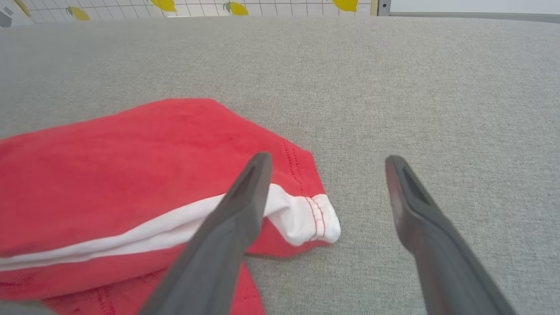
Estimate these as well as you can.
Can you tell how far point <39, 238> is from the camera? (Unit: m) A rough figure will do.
0.16 m
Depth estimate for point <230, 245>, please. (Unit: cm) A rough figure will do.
8 cm
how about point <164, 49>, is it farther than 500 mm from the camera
no
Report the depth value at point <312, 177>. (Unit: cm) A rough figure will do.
21 cm
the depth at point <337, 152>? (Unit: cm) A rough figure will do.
22 cm
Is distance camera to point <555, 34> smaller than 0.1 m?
no
